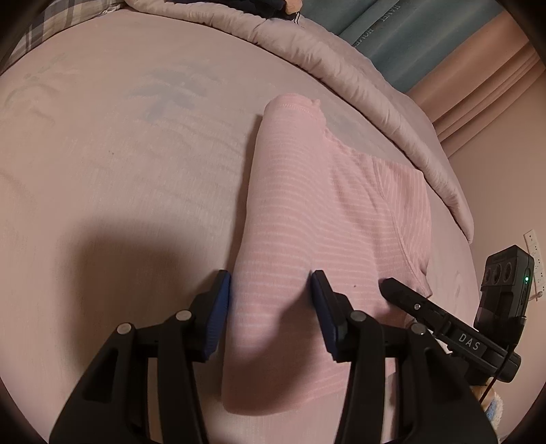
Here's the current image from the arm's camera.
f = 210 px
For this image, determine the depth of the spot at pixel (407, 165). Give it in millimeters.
358
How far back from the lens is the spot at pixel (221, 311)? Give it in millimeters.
81
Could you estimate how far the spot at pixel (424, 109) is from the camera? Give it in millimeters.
839
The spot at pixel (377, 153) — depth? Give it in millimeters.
269
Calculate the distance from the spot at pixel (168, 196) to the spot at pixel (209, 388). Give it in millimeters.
99
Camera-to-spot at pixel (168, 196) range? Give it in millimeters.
100
